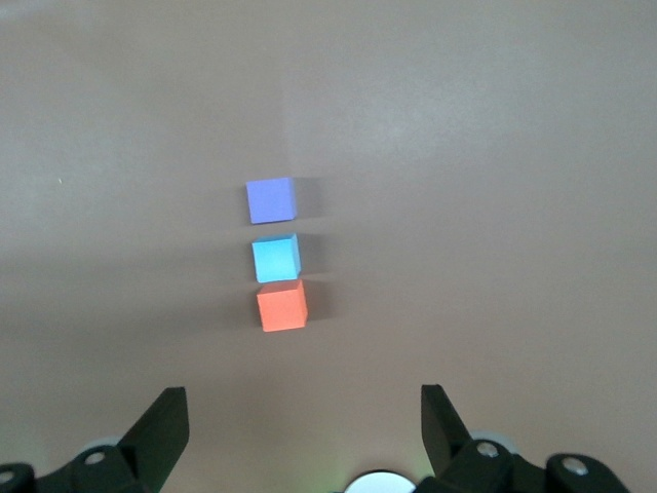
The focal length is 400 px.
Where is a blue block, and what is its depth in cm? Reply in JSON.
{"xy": [272, 200], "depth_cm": 56.6}
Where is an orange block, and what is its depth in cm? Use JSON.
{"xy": [281, 300], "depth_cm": 59.7}
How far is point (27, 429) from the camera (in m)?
0.719
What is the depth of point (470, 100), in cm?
58.9
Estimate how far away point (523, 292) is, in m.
0.642
